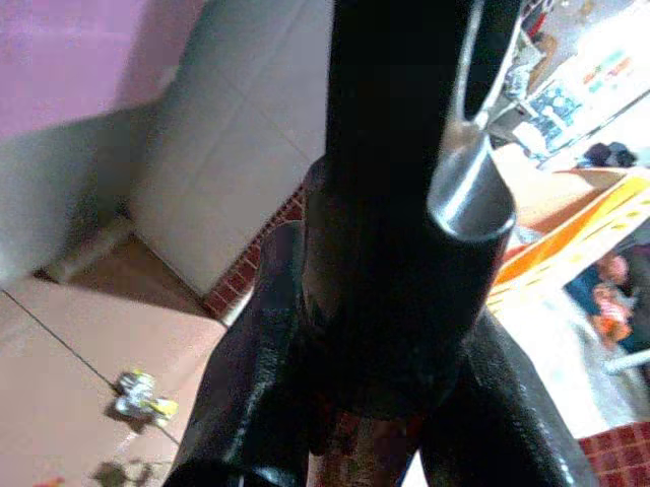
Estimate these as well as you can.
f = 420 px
- From the camera, how far is the point at (175, 371)?
- 33.2 inches
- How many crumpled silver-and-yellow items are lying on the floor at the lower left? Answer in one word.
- One
- Tell me which of the point at (179, 282) and the spot at pixel (358, 450) sits nearer to the lens.
- The spot at pixel (358, 450)
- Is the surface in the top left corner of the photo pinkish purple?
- Yes, it is.
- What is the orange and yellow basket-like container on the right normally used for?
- It is normally used for holding or carrying things.
